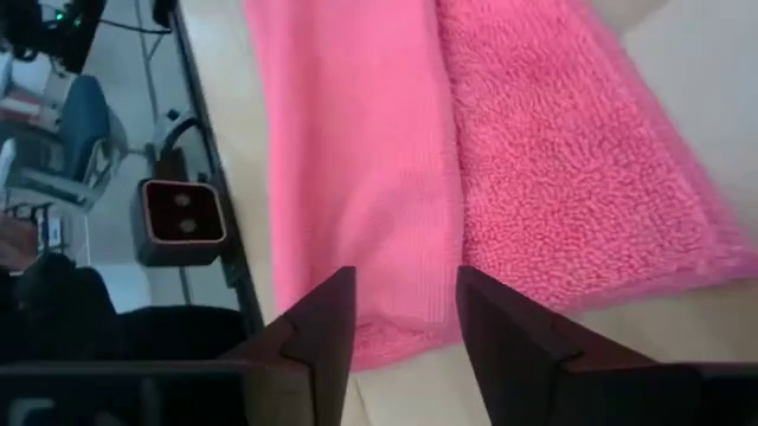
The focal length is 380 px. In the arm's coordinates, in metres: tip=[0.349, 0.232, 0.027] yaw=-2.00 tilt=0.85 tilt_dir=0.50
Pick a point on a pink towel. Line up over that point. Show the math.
Pink towel: pixel (601, 228)
Going straight down, the gripper lands at: (479, 274)
Offset right in the picture ≈ 0.040 m
Offset up in the picture ≈ 0.015 m
Picture right, in the arm's axes = (cos(yaw), sin(yaw)) = (cos(-2.00), sin(-2.00)) = (-0.416, -0.909)
Picture up, in the arm's axes = (-sin(yaw), cos(yaw)) = (0.909, -0.416)
Move = offset right × picture right + offset up × picture up = 0.040 × (-0.416, -0.909) + 0.015 × (0.909, -0.416) = (-0.003, -0.043) m
New position = tip + move = (0.349, 0.232) + (-0.003, -0.043) = (0.346, 0.189) m
Length of the move = √((-0.003)² + (-0.043)²) = 0.043 m
Lined up before moving (within 0.02 m)? 0.043 ≥ 0.02, so no
